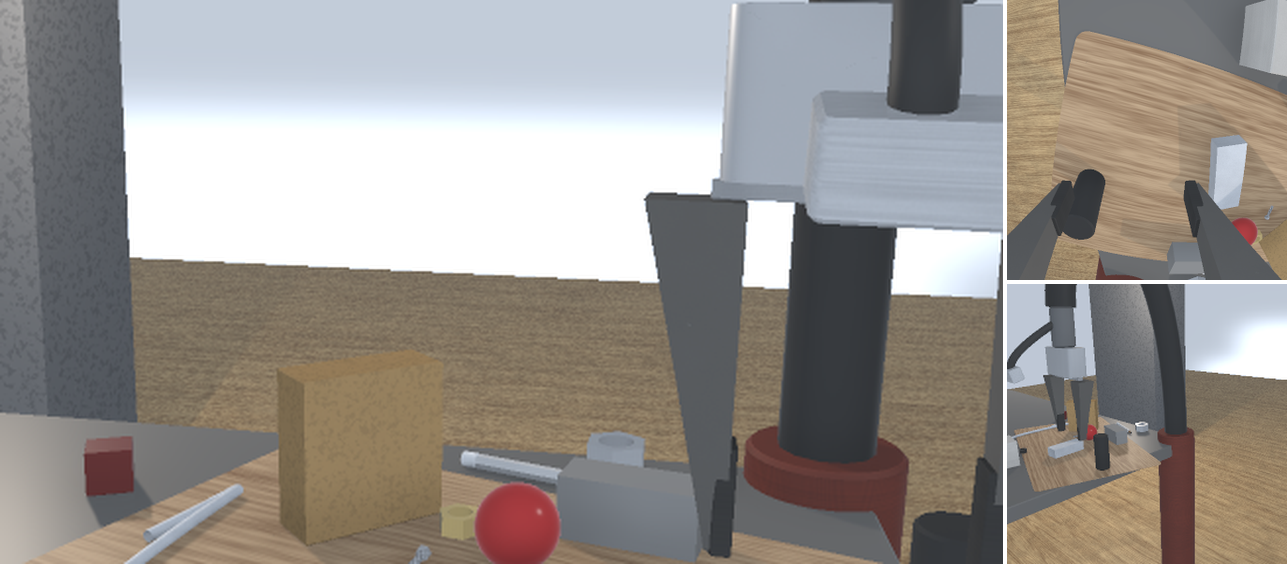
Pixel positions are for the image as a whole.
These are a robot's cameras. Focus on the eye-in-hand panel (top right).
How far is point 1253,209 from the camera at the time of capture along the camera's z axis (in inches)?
10.01

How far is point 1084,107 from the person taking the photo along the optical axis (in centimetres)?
19.4

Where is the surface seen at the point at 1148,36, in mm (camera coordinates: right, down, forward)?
(2, -84, 171)

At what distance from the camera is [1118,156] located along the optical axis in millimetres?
215

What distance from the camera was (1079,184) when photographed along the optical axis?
19.4cm

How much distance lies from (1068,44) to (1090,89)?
0.04m

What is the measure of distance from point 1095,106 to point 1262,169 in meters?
0.19

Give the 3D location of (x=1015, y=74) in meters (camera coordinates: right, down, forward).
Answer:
(-0.549, -0.258, 0.799)

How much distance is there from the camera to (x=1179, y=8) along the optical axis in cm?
16.2

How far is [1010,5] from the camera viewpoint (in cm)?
67.7

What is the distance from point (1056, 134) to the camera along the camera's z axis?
2.999ft

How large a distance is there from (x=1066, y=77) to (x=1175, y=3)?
0.11 m

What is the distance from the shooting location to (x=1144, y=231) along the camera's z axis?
0.26 meters
